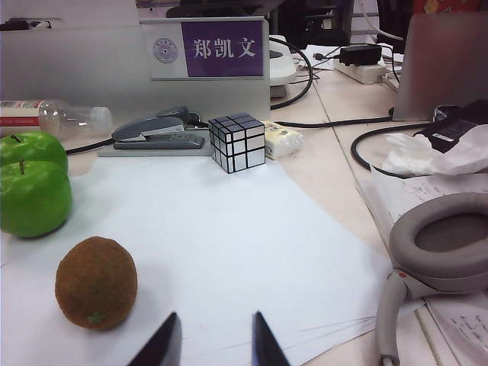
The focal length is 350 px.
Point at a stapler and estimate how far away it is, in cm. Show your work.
Position in the image: (160, 130)
Endpoints: (158, 113), (158, 149)
Span in pixels = 149 − 113 = 36 px
Actual span ≈ 5.3 cm
Depth = focal length × actual span / span in pixels = 350 × 5.3 / 36 = 51.5 cm
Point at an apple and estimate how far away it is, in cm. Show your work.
Position in the image: (36, 200)
Endpoints: (36, 161), (36, 235)
Span in pixels = 235 − 161 = 74 px
Actual span ≈ 7.6 cm
Depth = focal length × actual span / span in pixels = 350 × 7.6 / 74 = 35.9 cm
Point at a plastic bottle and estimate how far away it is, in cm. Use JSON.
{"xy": [55, 117], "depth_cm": 55.4}
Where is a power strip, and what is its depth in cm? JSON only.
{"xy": [368, 74], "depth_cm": 77.2}
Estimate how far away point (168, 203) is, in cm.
40.6
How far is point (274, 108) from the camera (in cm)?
66.9
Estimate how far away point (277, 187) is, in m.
0.426
